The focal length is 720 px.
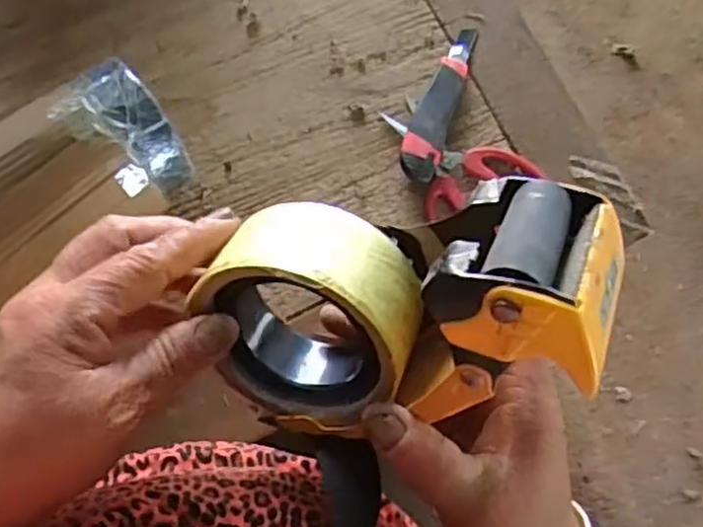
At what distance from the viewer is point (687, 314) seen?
139.2cm

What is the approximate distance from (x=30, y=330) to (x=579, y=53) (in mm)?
1443

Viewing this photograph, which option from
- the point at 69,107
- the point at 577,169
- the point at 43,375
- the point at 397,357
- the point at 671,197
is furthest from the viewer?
the point at 671,197

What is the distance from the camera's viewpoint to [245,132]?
71.8 cm

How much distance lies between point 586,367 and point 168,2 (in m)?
0.657

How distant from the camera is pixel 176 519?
0.922 feet

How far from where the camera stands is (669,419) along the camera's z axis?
1.354 metres

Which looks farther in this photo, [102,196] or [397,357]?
[102,196]

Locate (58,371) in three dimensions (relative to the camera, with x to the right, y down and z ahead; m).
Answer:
(-0.103, 0.038, 0.255)

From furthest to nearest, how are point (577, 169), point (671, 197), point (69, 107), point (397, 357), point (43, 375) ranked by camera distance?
point (671, 197)
point (577, 169)
point (69, 107)
point (397, 357)
point (43, 375)

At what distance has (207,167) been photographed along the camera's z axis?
709 mm

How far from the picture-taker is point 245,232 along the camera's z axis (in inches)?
11.75

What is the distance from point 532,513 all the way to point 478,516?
0.027m

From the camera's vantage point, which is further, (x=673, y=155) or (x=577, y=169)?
(x=673, y=155)

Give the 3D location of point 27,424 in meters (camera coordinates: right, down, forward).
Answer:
(-0.112, 0.056, 0.250)

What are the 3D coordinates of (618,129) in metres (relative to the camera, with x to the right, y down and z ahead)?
(0.554, -0.278, 1.496)

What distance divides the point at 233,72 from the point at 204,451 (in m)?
0.440

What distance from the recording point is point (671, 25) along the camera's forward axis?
1.495 m

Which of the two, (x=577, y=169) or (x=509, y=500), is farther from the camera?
(x=577, y=169)

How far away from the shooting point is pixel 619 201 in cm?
71.1

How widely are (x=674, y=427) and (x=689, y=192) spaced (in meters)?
0.473

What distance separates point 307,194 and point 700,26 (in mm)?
1178

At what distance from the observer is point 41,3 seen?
0.731 meters
